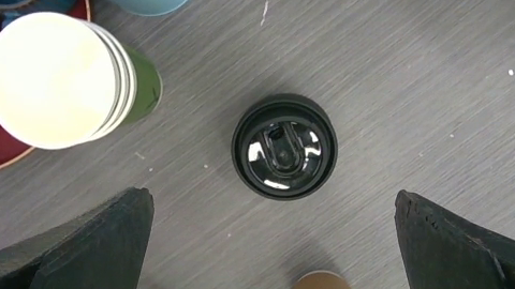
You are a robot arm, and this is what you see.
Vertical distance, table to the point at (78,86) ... 13.8 centimetres
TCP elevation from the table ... 26.4 centimetres
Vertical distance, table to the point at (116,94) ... 13.5 centimetres
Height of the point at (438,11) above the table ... 0.0 centimetres
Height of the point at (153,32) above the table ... 0.0 centimetres
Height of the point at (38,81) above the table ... 13.6 centimetres
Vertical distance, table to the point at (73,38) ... 14.0 centimetres
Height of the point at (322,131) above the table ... 7.4 centimetres
